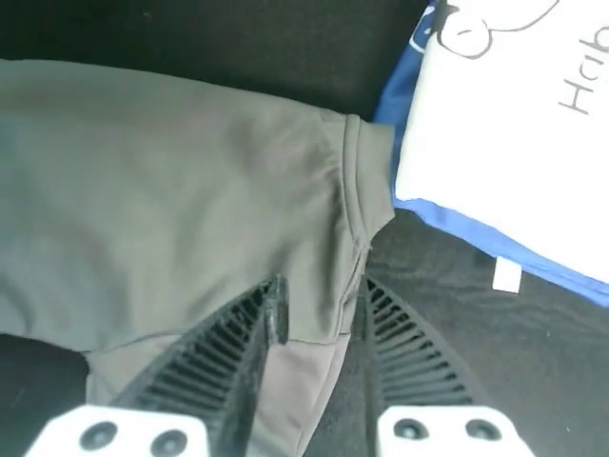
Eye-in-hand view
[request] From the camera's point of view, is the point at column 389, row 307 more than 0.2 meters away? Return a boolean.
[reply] false
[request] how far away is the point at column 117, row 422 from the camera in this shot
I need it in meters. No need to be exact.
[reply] Roughly 0.07 meters from the viewpoint.
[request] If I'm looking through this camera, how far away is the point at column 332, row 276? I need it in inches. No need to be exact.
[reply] 10 inches, roughly.
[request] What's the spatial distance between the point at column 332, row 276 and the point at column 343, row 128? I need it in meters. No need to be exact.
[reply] Straight line: 0.09 meters.
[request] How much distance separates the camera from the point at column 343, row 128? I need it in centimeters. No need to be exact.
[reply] Approximately 25 centimeters.
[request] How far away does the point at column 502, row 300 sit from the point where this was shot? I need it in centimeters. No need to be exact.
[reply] It's roughly 27 centimeters from the lens.
